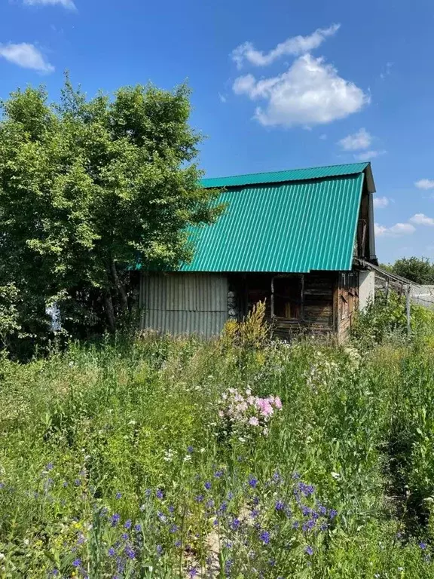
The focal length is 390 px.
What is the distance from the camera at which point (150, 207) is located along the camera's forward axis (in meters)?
10.8

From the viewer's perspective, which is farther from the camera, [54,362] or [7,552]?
[54,362]

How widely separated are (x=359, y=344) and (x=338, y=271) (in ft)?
8.92

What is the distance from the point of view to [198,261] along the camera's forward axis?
1312 centimetres

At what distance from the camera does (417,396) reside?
5016 mm

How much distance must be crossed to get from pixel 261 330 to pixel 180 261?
559 cm

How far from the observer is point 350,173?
12797mm

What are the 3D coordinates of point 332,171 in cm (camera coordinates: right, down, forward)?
(404, -412, 1357)

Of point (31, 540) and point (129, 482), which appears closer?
point (31, 540)

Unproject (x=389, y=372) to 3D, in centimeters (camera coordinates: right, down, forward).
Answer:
(284, 137, 640)

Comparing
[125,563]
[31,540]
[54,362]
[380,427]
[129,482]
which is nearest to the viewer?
[125,563]

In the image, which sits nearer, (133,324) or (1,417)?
(1,417)

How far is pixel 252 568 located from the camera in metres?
2.39

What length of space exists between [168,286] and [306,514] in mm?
11593

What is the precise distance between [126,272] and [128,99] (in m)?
5.80

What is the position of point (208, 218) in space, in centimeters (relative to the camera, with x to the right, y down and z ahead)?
(-28, -229, 1248)

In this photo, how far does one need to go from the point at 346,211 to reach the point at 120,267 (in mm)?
7641

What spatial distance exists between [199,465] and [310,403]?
1.96m

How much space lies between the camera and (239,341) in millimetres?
9359

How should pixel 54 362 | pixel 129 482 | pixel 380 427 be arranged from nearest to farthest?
pixel 129 482
pixel 380 427
pixel 54 362

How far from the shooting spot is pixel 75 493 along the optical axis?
3.47 meters

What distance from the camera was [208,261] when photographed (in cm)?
1301

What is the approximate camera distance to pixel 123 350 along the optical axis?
957 centimetres
